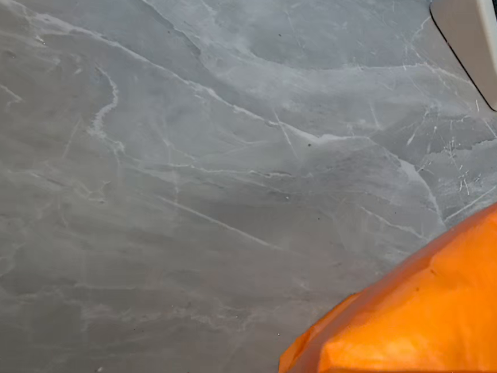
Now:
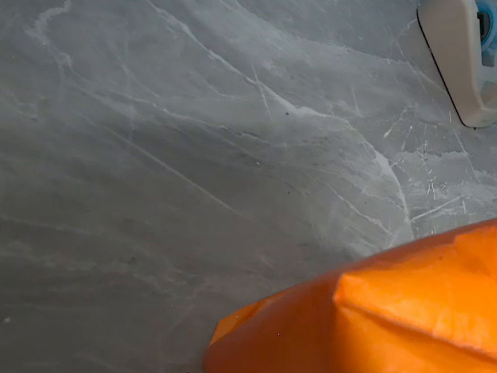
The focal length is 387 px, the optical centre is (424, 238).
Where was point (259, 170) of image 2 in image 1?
[289, 204]
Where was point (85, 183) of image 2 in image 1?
[146, 247]
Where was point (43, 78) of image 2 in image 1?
[104, 166]
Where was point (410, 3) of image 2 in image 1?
[422, 2]
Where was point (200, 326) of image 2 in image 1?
[251, 353]
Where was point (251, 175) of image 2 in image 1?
[282, 210]
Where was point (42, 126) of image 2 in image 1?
[108, 206]
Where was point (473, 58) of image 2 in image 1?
[491, 40]
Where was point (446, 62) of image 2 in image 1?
[465, 51]
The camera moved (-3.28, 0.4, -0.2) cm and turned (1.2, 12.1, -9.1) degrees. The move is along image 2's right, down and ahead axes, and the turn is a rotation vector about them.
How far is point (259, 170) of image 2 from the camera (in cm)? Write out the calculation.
Same point in image 1: (289, 204)
Lens distortion: small
Corrected for the turn = (289, 204) rotated by (-1.2, -12.1, 9.1) degrees = (197, 179)
Shift in x = 197 - 259 = -62 px
Pixels from centre = 197 - 424 = -227 px
Depth = (focal length * move right - pixels from centre * move ahead) / shift = (387 * (-3.28) - (-227) * (-0.2)) / (-62) = (-1269.36 - 45.4) / (-62) = -1314.76 / (-62) = 21.2 cm
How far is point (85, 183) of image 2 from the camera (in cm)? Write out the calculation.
Same point in image 1: (146, 247)
Lens distortion: small
Corrected for the turn = (146, 247) rotated by (-1.2, -12.1, 9.1) degrees = (0, 197)
Shift in x = 0 - 85 = -85 px
Pixels from centre = 0 - 424 = -424 px
Depth = (focal length * move right - pixels from centre * move ahead) / shift = (387 * (-3.28) - (-424) * (-0.2)) / (-85) = (-1269.36 - 84.8) / (-85) = -1354.16 / (-85) = 15.9 cm
